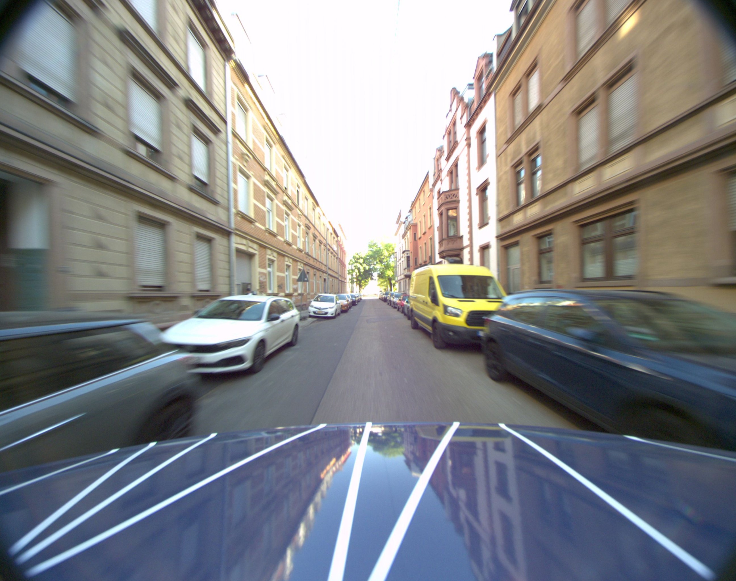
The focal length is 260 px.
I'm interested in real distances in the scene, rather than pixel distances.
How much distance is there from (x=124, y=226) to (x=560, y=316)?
28.5 feet

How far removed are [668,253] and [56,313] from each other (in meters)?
12.1

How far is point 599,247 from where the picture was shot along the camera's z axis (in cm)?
742

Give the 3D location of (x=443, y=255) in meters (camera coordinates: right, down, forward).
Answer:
(5.30, -2.68, 18.41)

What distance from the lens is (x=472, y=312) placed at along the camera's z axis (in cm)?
613

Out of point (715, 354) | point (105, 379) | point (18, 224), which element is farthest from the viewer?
point (18, 224)

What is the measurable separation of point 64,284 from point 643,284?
12093 millimetres

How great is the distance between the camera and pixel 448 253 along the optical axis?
59.0 ft

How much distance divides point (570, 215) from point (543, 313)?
261 inches

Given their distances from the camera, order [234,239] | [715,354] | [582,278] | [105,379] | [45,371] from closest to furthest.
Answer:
[45,371]
[105,379]
[715,354]
[582,278]
[234,239]

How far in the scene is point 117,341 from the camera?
2.18 metres

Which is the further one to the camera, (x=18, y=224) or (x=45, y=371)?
(x=18, y=224)

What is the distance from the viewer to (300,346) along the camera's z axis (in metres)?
8.36

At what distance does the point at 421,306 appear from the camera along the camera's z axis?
8656 mm

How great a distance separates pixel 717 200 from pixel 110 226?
476 inches

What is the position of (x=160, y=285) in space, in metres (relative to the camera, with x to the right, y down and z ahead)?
(-5.81, -0.23, 7.18)

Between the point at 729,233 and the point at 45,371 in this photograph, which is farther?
the point at 729,233

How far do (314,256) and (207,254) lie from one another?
59.9 feet

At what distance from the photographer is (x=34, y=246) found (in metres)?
4.58

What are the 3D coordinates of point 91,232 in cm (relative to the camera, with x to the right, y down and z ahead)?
(-571, -124, 530)

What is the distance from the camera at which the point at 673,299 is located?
5.42 meters

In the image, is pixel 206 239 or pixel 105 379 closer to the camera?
pixel 105 379

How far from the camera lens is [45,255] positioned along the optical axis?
456 centimetres
